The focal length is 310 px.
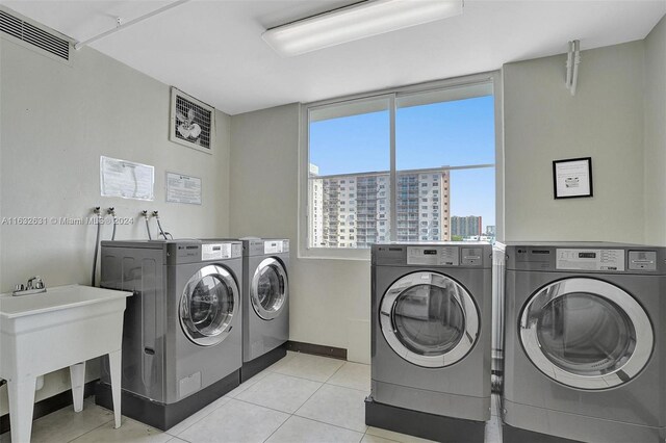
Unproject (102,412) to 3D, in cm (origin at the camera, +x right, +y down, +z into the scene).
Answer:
(-151, 125, 202)

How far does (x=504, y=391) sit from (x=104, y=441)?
2.23 m

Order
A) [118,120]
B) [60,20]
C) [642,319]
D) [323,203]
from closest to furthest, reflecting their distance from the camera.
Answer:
1. [642,319]
2. [60,20]
3. [118,120]
4. [323,203]

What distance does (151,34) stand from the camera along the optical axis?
2.09 m

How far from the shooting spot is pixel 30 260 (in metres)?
1.93

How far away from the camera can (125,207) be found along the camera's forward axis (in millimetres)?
2469

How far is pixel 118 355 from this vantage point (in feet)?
6.09

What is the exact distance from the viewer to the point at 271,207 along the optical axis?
3.34m

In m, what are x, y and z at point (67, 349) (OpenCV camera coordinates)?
(-1.40, 0.68, 1.62)

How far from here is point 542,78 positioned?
7.89ft

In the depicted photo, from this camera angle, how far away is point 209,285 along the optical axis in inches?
85.6

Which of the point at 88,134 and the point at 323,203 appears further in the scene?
the point at 323,203

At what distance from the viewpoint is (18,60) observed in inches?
74.5

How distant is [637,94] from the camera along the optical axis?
2174 millimetres

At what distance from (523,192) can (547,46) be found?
1.07m

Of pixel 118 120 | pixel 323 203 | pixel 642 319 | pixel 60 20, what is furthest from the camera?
pixel 323 203

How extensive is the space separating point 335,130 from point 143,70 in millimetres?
1775

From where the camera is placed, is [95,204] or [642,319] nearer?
[642,319]

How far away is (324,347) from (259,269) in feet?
3.50

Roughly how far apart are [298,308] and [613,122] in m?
3.01

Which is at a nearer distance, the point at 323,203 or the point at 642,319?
the point at 642,319

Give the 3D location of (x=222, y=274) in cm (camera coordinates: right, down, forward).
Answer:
(-79, 38, 220)

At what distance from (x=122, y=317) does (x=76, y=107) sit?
1521 mm
